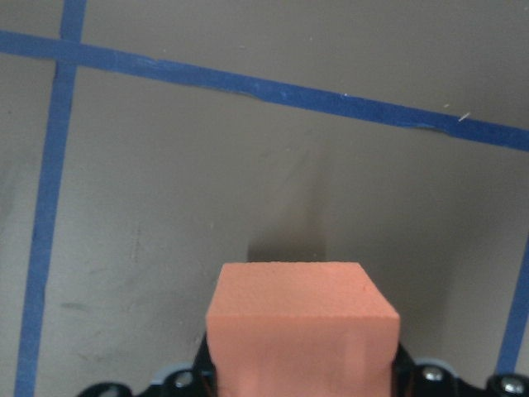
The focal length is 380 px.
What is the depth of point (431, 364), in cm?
11.3
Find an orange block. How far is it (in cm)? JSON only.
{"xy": [307, 330], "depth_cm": 12.4}
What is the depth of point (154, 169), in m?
0.182
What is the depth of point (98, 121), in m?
0.179
